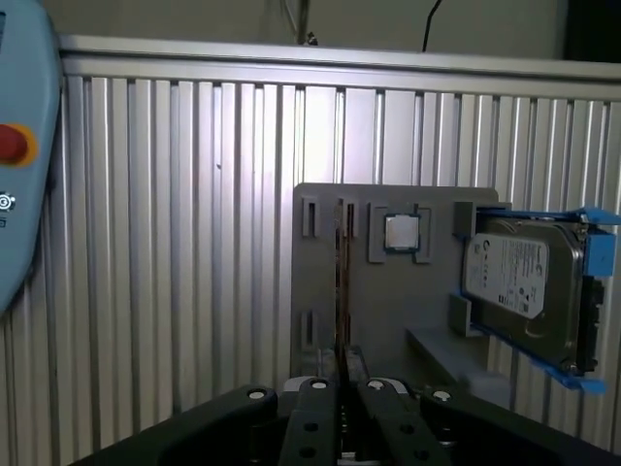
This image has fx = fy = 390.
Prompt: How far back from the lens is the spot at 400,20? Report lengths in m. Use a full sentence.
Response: In this image, the depth of the spot at 400,20 is roughly 1.069 m.

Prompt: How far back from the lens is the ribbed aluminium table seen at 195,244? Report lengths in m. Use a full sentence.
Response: In this image, the depth of the ribbed aluminium table seen at 195,244 is roughly 0.370 m.

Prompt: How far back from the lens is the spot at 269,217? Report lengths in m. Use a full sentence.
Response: In this image, the depth of the spot at 269,217 is roughly 0.372 m.

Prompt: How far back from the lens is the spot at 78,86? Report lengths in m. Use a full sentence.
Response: In this image, the depth of the spot at 78,86 is roughly 0.349 m.

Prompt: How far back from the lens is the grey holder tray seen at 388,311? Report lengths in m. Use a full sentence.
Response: In this image, the depth of the grey holder tray seen at 388,311 is roughly 0.380 m.

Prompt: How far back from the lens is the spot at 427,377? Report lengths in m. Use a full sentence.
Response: In this image, the depth of the spot at 427,377 is roughly 0.389 m.

